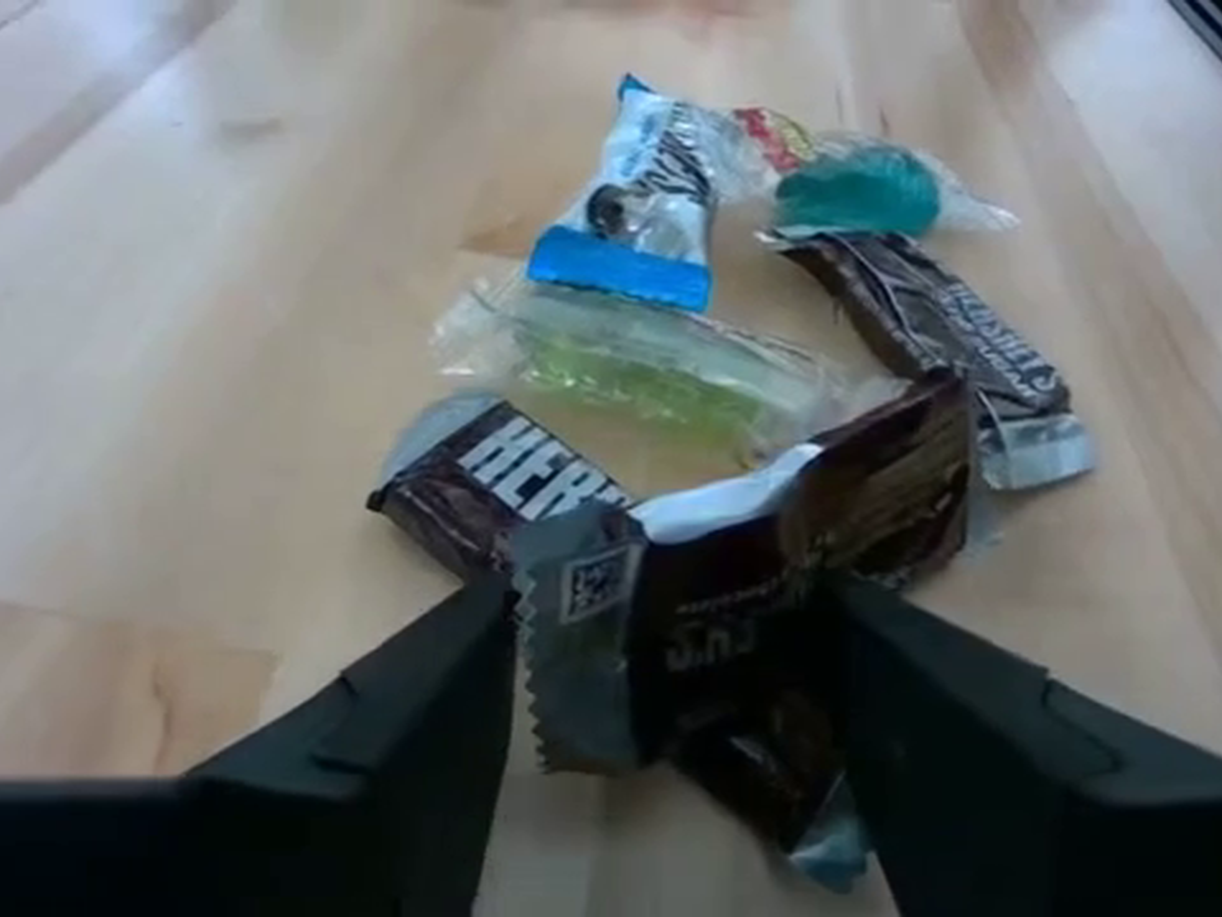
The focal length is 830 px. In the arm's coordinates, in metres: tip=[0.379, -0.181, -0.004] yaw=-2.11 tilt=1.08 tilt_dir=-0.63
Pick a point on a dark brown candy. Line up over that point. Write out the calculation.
Dark brown candy: at (793, 551)
Where the gripper would land: (669, 610)
Gap right in the image ~ 0.008 m
Gap up in the image ~ -0.004 m
Image right, in the arm's axes = (cos(yaw), sin(yaw)) = (cos(-2.11), sin(-2.11)) = (-0.513, -0.858)
Image up, in the arm's axes = (-sin(yaw), cos(yaw)) = (0.858, -0.513)
Move = gap right * image right + gap up * image up = 0.008 * (-0.513, -0.858) + (-0.004) * (0.858, -0.513) = (-0.008, -0.005) m
New position = tip + move = (0.379, -0.181) + (-0.008, -0.005) = (0.371, -0.186) m
Length of the move = sqrt((-0.008)**2 + (-0.005)**2) = 0.009 m
Already lined up (within 0.02 m)? 0.009 < 0.02, so yes
